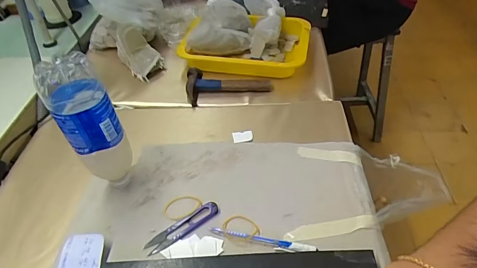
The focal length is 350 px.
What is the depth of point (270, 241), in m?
0.426
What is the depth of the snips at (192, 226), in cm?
44.6
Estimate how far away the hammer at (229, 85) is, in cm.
66.6
